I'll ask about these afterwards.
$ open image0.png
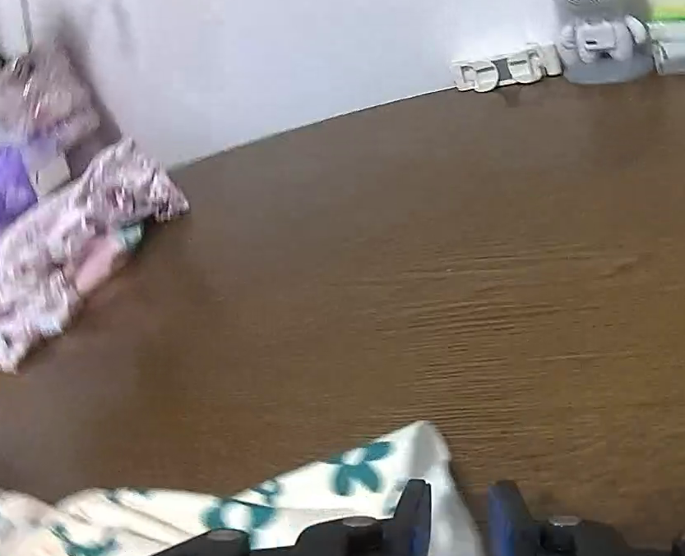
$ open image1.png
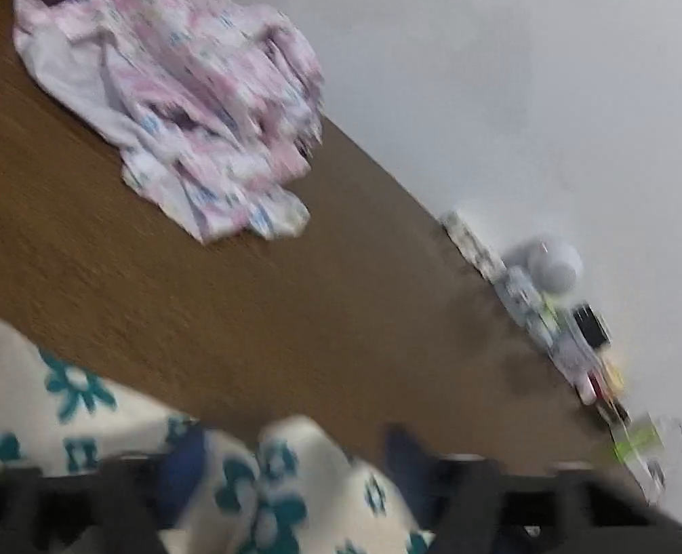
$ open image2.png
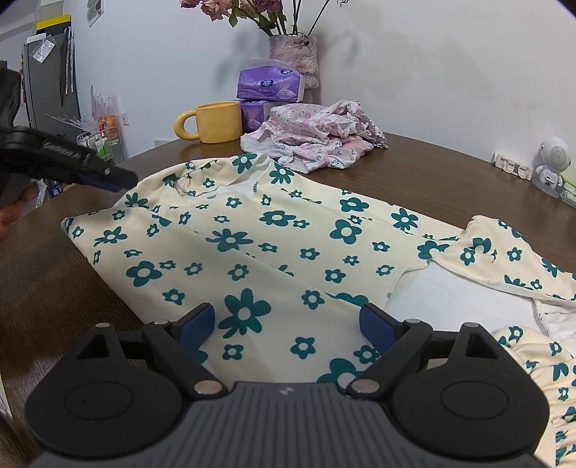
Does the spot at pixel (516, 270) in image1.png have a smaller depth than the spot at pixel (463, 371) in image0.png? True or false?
False.
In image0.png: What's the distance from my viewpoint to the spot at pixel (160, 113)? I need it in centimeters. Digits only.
77.6
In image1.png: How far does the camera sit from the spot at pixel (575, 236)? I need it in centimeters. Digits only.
71.3
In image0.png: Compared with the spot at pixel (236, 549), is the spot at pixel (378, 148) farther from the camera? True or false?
True.
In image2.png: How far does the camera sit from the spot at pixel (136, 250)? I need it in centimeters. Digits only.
19.8
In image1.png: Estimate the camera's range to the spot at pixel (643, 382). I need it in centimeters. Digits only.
88.8
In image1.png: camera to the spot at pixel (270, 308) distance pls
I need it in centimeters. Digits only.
27.3
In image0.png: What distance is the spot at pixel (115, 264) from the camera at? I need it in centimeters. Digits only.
53.6
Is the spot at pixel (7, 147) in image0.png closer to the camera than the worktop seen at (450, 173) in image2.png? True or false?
False.
